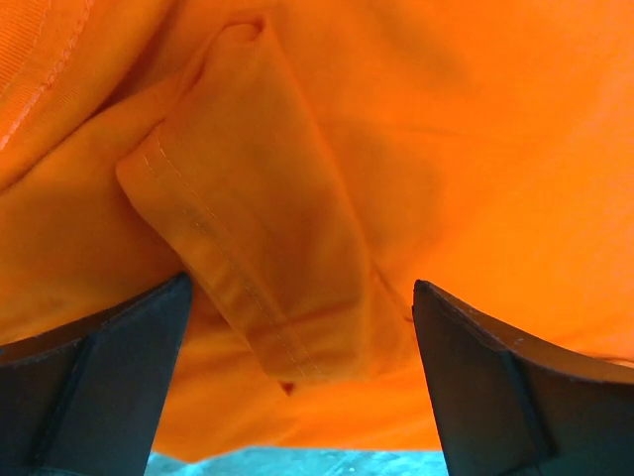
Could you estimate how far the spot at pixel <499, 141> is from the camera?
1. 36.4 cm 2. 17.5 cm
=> 2
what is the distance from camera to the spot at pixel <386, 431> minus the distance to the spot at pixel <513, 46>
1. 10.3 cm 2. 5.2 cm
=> 1
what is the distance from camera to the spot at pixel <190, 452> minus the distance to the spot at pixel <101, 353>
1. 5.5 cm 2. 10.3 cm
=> 2
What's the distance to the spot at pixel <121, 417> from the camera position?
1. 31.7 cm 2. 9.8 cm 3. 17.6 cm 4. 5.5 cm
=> 2
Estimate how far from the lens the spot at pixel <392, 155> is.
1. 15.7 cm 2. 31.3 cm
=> 1
